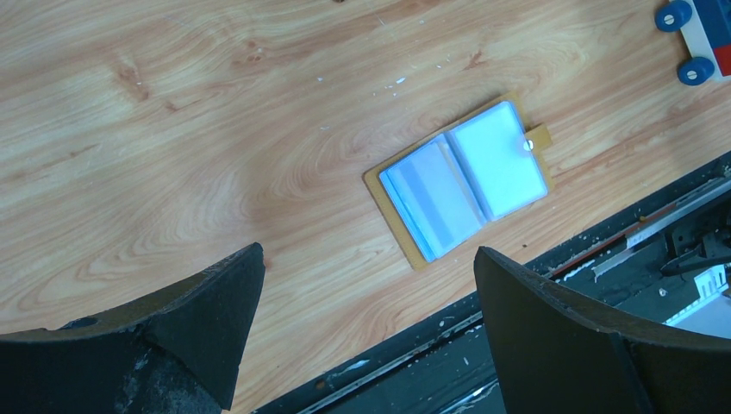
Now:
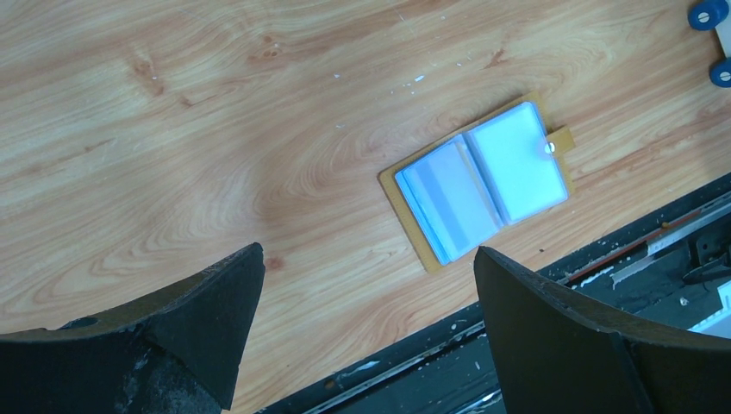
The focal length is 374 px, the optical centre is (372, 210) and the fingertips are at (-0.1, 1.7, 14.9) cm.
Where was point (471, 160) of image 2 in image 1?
[454, 159]
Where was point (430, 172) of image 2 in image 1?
[414, 171]
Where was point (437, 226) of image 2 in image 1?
[422, 224]
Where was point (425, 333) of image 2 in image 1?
[413, 330]
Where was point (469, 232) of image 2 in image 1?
[453, 229]
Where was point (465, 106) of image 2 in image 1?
[446, 107]
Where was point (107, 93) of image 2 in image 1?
[91, 99]
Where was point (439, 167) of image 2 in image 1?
[422, 166]
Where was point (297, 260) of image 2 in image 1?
[285, 260]
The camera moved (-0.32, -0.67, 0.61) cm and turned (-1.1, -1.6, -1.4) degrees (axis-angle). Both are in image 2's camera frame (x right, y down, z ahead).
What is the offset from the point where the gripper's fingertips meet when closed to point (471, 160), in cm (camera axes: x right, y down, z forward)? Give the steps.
Match in image 1: (454, 159)
Lens distortion: small
Corrected for the turn = (454, 159) rotated by (1.1, 1.6, 1.4) degrees = (467, 153)
Shift in y = 153 − 160 = -7 px, too small to triangulate
Estimated depth ≈ 32.3 cm
Right of the camera = (x − centre x) × depth / focal length = (471 − 372) × 32.3 / 374 = 8.5 cm
Down from the camera = (y − centre y) × depth / focal length = (160 − 210) × 32.3 / 374 = -4.3 cm
From the fingertips = (right, down, depth) − fingertips = (8.5, -4.3, 32.3) − (-0.1, 1.7, 14.9) = (8.6, -6.0, 17.4) cm
Would closing now pinch that exact spot? no
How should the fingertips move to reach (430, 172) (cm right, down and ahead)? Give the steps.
Match in image 1: (414, 171)
Lens distortion: small
Corrected for the turn = (414, 171) rotated by (1.1, 1.6, 1.4) degrees = (426, 165)
Shift in y = 165 − 172 = -7 px, too small to triangulate
Estimated depth ≈ 31.6 cm
Right of the camera = (x − centre x) × depth / focal length = (430 − 372) × 31.6 / 374 = 4.9 cm
Down from the camera = (y − centre y) × depth / focal length = (172 − 210) × 31.6 / 374 = -3.2 cm
From the fingertips = (right, down, depth) − fingertips = (4.9, -3.2, 31.6) − (-0.1, 1.7, 14.9) = (5.0, -4.9, 16.7) cm
Would closing now pinch that exact spot? no
